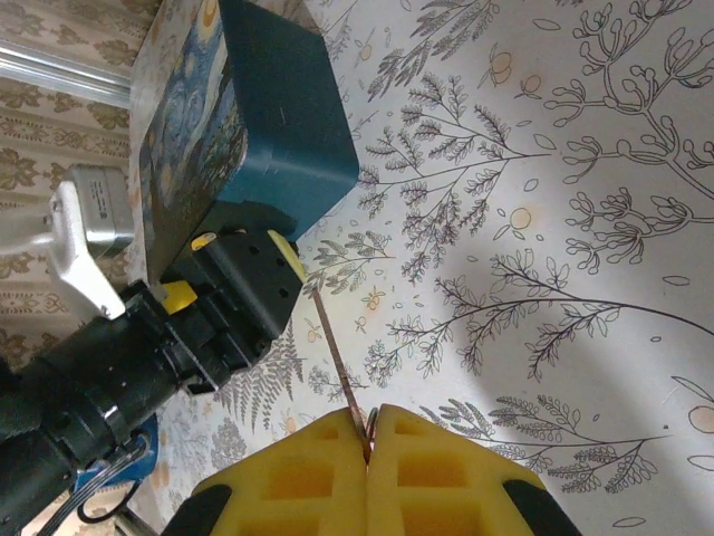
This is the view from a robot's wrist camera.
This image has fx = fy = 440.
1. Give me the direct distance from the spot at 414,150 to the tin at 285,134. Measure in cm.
Close to 6.7 centimetres.
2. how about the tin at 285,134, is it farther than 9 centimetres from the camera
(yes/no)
yes
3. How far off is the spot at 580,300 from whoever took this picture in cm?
I'd say 15.7 centimetres.
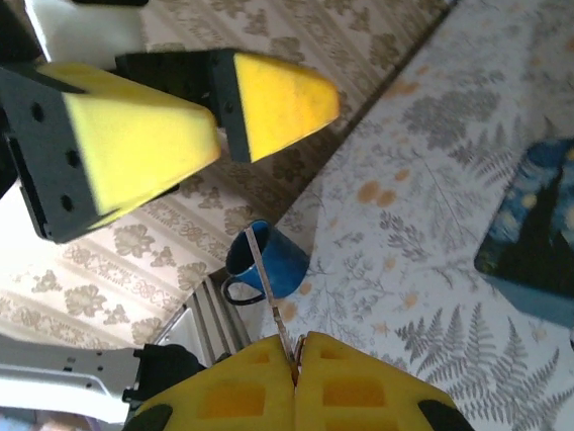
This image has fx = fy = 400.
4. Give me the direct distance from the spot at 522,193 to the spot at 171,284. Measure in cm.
Close to 62.2 centimetres.
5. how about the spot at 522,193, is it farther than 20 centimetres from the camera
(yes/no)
yes
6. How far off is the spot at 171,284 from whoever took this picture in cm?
I'd say 75.3 centimetres.
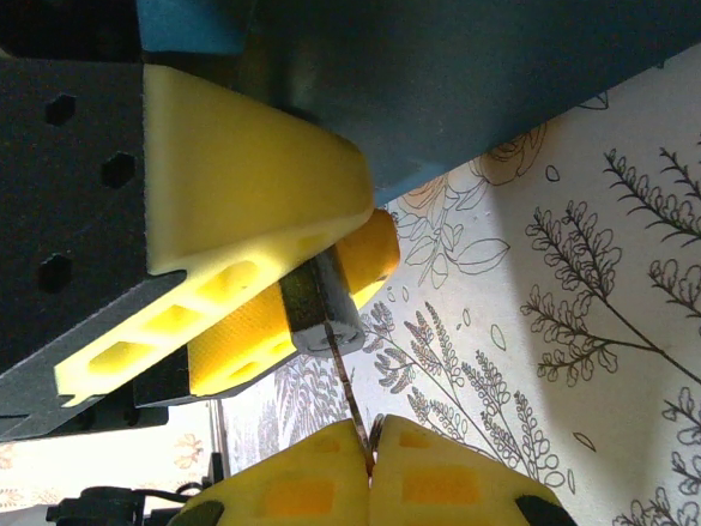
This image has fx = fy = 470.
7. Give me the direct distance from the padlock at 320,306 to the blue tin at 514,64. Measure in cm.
Close to 5.2 centimetres.
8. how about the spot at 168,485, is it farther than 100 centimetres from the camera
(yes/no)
no
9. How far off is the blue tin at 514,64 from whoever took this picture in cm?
I'd say 7.5 centimetres.
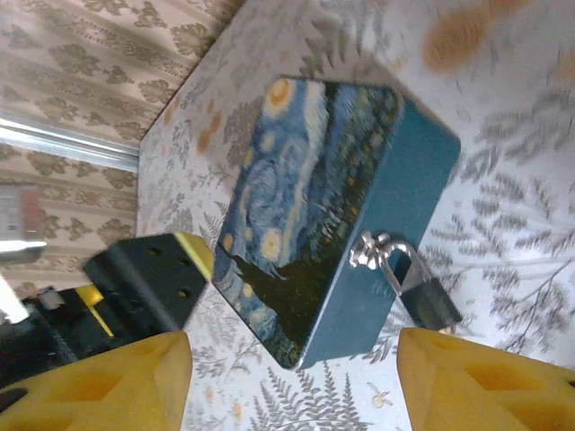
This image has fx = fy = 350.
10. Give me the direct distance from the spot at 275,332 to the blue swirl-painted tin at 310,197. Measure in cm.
Close to 8.9 centimetres.
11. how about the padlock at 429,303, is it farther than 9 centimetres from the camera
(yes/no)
yes
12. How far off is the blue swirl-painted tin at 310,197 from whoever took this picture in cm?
I'd say 21.6 centimetres.
